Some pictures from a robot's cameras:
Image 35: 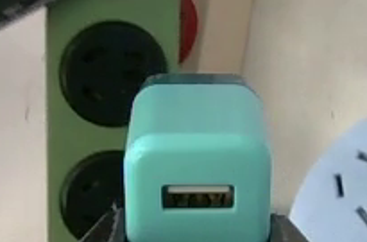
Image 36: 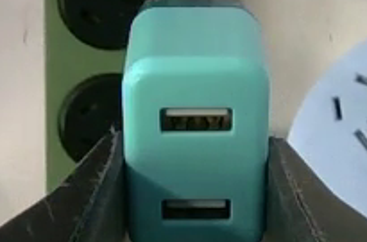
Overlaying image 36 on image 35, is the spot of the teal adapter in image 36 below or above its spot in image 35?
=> above
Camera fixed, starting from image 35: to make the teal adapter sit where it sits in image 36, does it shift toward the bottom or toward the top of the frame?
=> toward the top
